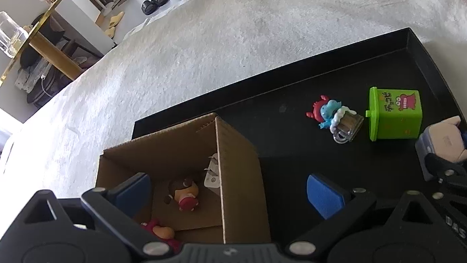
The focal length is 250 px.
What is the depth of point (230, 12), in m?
0.47
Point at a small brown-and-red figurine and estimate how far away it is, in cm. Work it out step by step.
Position in the image: (183, 190)
Edge pixels: (181, 210), (182, 179)
Apparent size = √((182 - 181)² + (210 - 179)²) = 31 px
Actual size ≈ 3.3 cm
Depth = focal length · actual size / apparent size = 250 · 3.3 / 31 = 26.6 cm
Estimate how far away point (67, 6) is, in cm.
133.9
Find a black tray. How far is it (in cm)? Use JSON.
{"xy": [266, 105], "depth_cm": 30.0}
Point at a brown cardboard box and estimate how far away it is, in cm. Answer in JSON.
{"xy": [235, 216], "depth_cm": 16.8}
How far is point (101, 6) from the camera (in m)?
2.50
